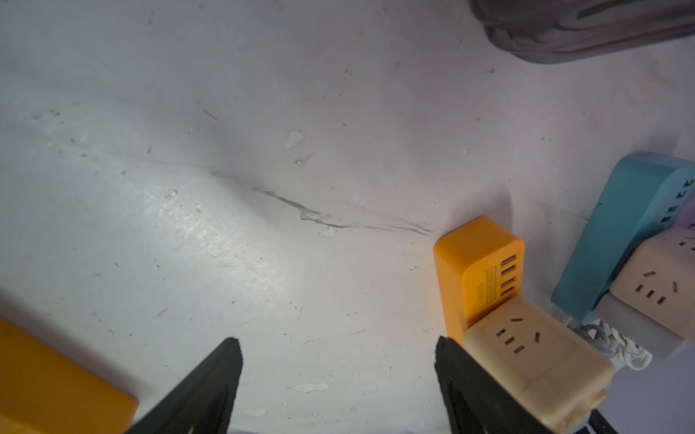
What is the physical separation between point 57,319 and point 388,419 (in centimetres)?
29.7

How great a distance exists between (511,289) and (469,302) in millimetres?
39

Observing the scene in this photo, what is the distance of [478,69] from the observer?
5.21 inches

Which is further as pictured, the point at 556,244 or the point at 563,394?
the point at 556,244

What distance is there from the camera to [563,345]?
0.15 m

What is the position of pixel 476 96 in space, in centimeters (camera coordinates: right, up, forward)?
(7.6, 6.3, 13.9)

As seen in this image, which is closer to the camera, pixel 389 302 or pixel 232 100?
pixel 232 100

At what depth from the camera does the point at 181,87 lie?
0.10 m

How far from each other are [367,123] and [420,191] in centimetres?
5.5

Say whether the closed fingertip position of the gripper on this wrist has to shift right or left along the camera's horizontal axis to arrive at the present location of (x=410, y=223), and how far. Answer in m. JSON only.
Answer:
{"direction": "right", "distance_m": 0.044}

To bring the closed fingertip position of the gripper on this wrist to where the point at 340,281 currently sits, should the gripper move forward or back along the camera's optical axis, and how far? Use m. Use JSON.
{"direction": "forward", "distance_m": 0.071}

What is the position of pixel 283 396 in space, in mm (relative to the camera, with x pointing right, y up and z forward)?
(-49, -141, 200)

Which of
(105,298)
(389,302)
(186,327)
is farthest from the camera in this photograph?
(389,302)

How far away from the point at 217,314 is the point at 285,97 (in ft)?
0.41

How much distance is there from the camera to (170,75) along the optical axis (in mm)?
95

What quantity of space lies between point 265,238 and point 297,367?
0.371 feet

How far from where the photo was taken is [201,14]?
9.1 centimetres

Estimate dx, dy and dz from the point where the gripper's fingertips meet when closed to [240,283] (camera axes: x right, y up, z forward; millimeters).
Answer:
(-61, 12, 49)

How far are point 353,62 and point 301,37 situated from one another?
0.03 metres

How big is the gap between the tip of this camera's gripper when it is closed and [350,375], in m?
0.15

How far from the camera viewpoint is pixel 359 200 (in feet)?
0.47

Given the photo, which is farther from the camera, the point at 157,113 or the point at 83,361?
the point at 83,361

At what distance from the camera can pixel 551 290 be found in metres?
0.26

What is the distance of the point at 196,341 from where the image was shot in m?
0.15

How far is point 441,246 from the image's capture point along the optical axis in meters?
0.17

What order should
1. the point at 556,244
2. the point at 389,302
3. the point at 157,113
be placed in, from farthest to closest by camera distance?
the point at 556,244 > the point at 389,302 > the point at 157,113

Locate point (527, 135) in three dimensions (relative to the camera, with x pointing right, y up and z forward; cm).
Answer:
(12.2, 4.9, 16.1)
